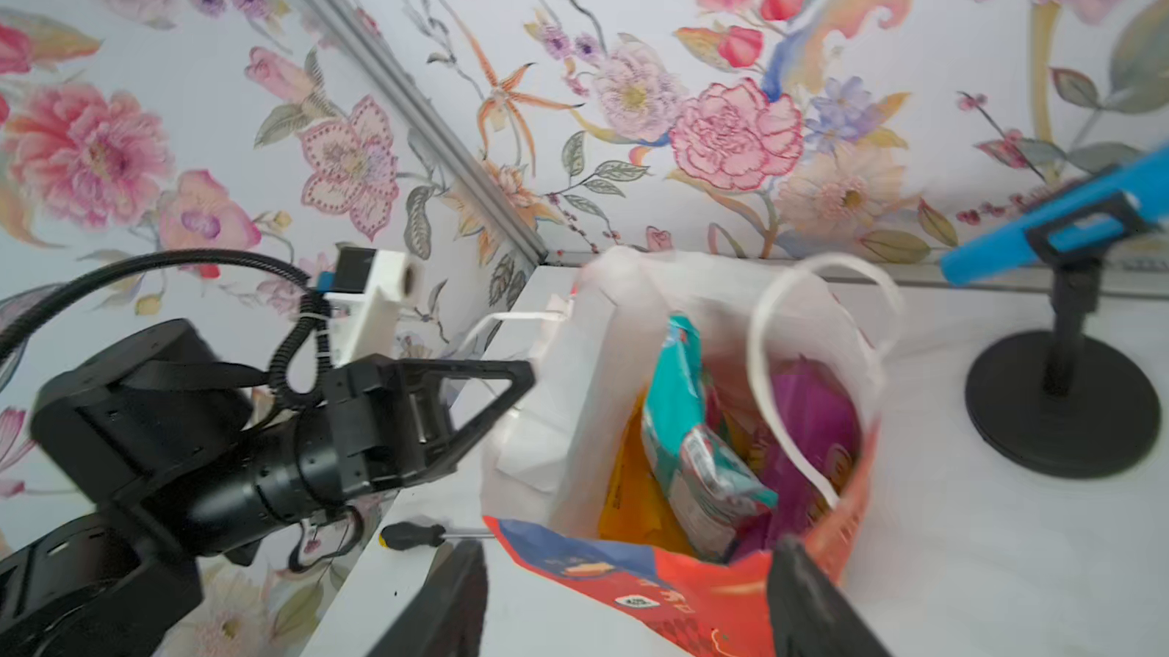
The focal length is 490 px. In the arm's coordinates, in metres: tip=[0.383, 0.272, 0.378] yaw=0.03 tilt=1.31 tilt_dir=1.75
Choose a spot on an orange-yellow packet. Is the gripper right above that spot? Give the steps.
Orange-yellow packet: at (630, 487)
Spot straight below the gripper: below the image
Error right in the image ≈ -0.115 m
Error up in the image ≈ 0.140 m
Image right, in the arm's axes = (cos(yaw), sin(yaw)) = (cos(0.03), sin(0.03)) = (1.000, 0.030)
Image up, in the arm's axes = (-sin(yaw), cos(yaw)) = (-0.030, 1.000)
Move = error right · image right + error up · image up = -0.115 · (1.000, 0.030) + 0.140 · (-0.030, 1.000) = (-0.119, 0.137) m
Goal = tip + move = (0.383, 0.272) + (-0.119, 0.137) = (0.264, 0.409) m
Distance to move = √((-0.119)² + 0.137²) = 0.181 m
Lined up (within 0.02 m)? 0.181 ≥ 0.02, so no
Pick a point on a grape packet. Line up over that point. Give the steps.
Grape packet: at (813, 419)
Spot straight below the gripper: below the image
Error right in the image ≈ 0.029 m
Error up in the image ≈ 0.133 m
Image right, in the arm's axes = (cos(yaw), sin(yaw)) = (cos(0.03), sin(0.03)) = (1.000, 0.030)
Image up, in the arm's axes = (-sin(yaw), cos(yaw)) = (-0.030, 1.000)
Move = error right · image right + error up · image up = 0.029 · (1.000, 0.030) + 0.133 · (-0.030, 1.000) = (0.025, 0.134) m
Goal = tip + move = (0.383, 0.272) + (0.025, 0.134) = (0.408, 0.406) m
Distance to move = √(0.025² + 0.134²) = 0.136 m
Lined up before the move (within 0.02 m)? 0.136 ≥ 0.02, so no
